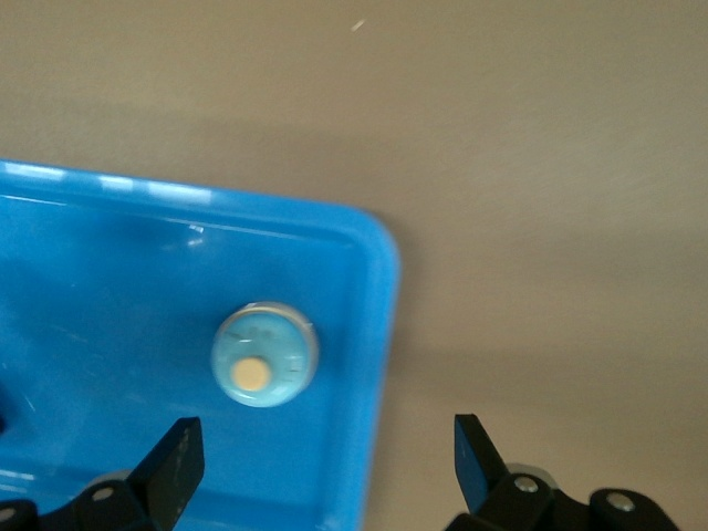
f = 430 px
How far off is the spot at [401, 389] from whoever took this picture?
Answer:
28.2 cm
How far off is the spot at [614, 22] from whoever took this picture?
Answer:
23.8 cm
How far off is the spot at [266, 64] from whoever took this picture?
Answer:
25.4 cm
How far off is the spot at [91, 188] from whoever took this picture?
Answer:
23.9 cm
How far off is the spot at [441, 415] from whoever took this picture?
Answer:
28.4 cm
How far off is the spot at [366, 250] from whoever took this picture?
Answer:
23.8 cm
